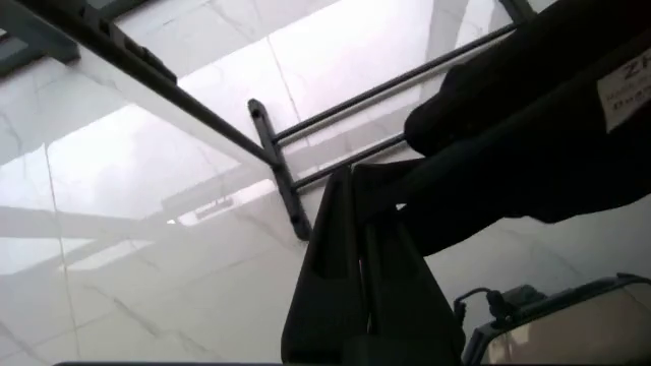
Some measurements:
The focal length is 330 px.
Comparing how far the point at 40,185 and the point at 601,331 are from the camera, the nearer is the point at 601,331.
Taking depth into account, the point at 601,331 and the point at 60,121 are 55.1 inches apart.
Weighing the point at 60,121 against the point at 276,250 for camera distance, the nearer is the point at 276,250.
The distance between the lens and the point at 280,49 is 37.5 inches.
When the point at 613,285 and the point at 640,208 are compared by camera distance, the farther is the point at 640,208.
